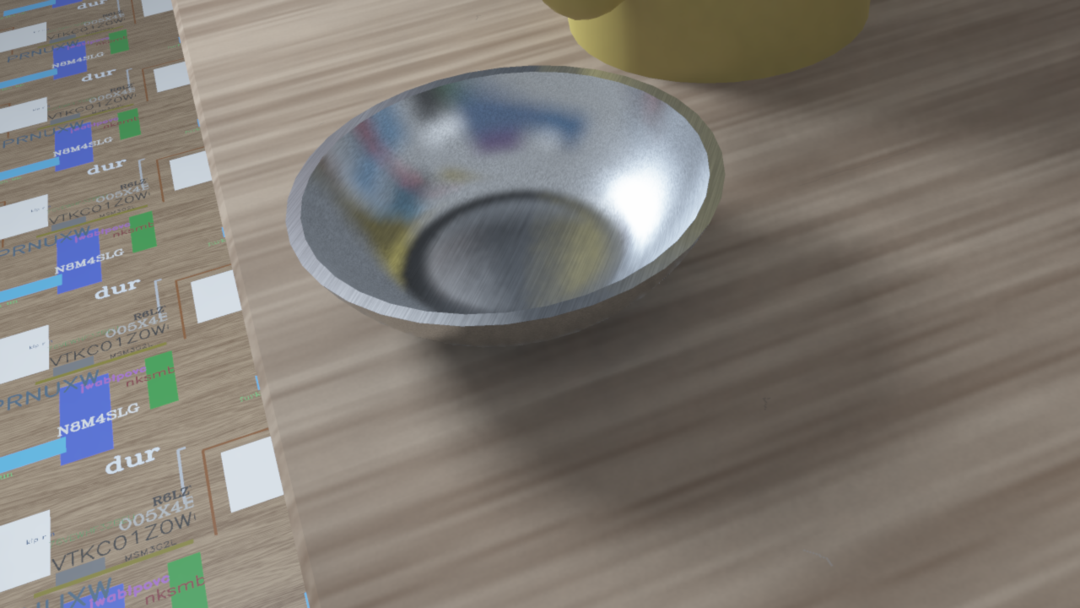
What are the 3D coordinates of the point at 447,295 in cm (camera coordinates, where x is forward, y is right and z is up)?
(21.7, -1.9, 0.2)

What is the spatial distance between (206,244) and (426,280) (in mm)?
1338

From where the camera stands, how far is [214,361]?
4.249ft

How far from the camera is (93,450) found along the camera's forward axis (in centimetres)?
120.4

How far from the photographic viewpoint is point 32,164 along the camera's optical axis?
5.550 ft

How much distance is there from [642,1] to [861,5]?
6.2cm

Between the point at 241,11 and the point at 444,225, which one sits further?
the point at 241,11

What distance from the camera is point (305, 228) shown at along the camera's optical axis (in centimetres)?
20.7

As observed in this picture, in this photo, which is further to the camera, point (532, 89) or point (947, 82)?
point (947, 82)

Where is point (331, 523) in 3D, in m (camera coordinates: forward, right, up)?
(0.182, -0.036, -0.038)

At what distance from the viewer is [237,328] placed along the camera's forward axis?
4.387 feet

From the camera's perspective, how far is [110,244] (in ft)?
4.933

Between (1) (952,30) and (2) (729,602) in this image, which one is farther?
(1) (952,30)

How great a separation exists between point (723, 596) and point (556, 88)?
12.6 centimetres

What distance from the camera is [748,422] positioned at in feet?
0.620

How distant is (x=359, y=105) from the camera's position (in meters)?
0.287

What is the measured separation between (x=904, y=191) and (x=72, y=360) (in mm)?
1285
